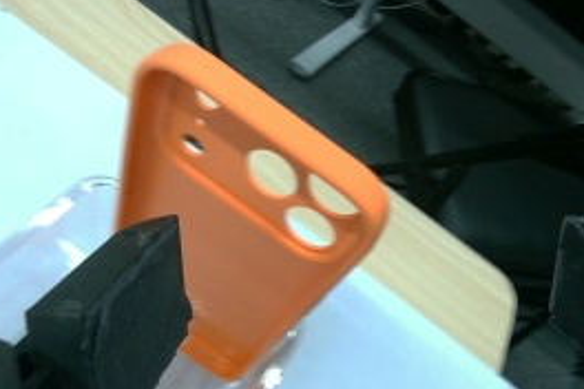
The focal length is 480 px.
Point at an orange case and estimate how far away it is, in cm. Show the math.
Location: (279, 204)
Opposite edges: (127, 146), (321, 295)
Apparent size = √((321 − 127)² + (295 − 146)²) = 245 px
Real size ≈ 7.4 cm
Distance from the camera = focal length × real size / apparent size = 480 × 7.4 / 245 = 14.5 cm
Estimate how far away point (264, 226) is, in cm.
15.3
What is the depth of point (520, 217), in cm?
74.0
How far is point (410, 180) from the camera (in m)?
0.735
